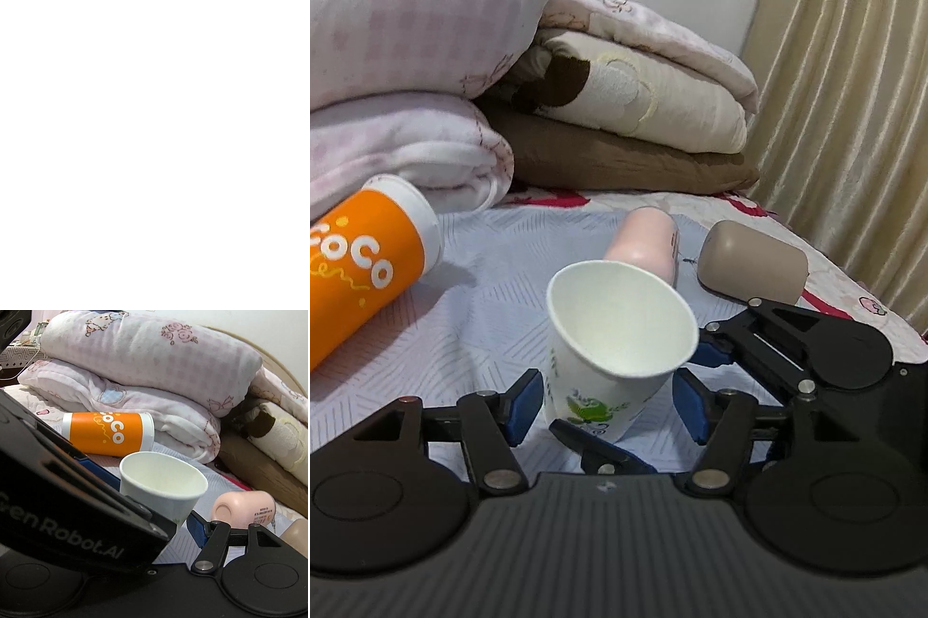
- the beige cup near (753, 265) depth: 13.0 inches.
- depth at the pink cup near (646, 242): 10.8 inches.
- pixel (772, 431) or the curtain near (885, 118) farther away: The curtain near (885, 118).
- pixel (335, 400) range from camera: 5.6 inches.
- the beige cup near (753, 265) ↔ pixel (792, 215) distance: 37.1 inches.
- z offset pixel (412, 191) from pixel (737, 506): 5.2 inches.
